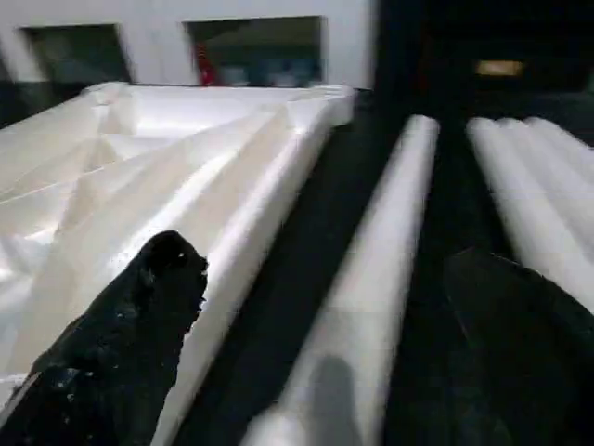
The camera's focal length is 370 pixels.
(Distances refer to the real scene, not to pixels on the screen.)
The spot at pixel (103, 279) and the spot at pixel (125, 245) are 3.7 centimeters apart.
The spot at pixel (486, 420) lies at roughly 18.0 centimeters from the camera.
In the depth comparison of the spot at pixel (125, 245) and the spot at pixel (481, 295), the closer one is the spot at pixel (481, 295).
The distance from the camera to the spot at pixel (222, 145) is 43.1 centimeters.
Looking through the camera, the spot at pixel (103, 279) is about 25.8 centimeters away.
The spot at pixel (174, 369) is at a depth of 8.1 centimeters.
The camera is separated from the spot at pixel (472, 254) by 8.8 centimeters.
